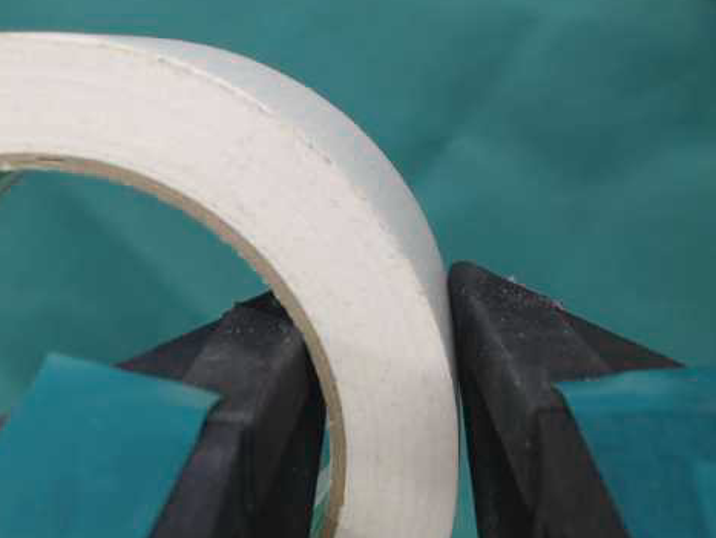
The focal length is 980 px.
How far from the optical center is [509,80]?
331mm

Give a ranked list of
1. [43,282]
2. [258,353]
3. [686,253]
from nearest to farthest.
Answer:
[258,353]
[686,253]
[43,282]

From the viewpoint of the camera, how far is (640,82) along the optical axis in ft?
1.03

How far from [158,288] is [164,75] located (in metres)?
0.28

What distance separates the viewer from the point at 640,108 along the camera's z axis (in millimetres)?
314

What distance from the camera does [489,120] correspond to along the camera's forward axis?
1.091 feet

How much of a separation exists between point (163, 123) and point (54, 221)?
0.31 metres

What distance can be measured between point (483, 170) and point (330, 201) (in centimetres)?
22.6

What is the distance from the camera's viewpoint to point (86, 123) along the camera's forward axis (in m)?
0.11

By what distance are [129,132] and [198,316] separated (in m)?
0.27

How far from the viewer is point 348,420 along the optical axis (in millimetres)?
120

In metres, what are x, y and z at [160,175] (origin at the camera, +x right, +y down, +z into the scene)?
(-0.023, -0.011, 0.112)

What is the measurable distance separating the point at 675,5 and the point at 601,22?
2.3 cm

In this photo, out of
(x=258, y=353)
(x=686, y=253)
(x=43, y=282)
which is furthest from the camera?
(x=43, y=282)

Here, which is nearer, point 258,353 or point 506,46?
point 258,353

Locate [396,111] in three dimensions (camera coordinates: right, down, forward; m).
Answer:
(0.014, -0.056, 0.345)

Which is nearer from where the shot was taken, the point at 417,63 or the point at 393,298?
the point at 393,298

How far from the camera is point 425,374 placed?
0.12 meters

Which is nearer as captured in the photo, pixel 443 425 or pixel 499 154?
pixel 443 425

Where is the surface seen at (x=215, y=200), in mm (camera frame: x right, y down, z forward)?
(-16, -8, 113)

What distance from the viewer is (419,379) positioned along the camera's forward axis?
11.8cm

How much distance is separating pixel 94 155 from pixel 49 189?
30.8 cm

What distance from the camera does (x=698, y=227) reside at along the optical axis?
1.002 feet
